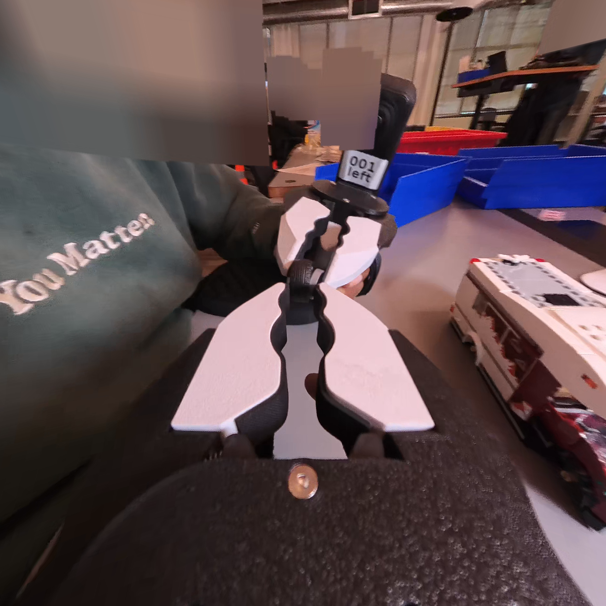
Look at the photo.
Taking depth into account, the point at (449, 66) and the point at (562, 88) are 356.5 centimeters apart.
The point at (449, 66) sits 481.2 centimeters from the camera.
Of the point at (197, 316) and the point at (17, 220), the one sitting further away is the point at (197, 316).
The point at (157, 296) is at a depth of 22.5 centimeters.
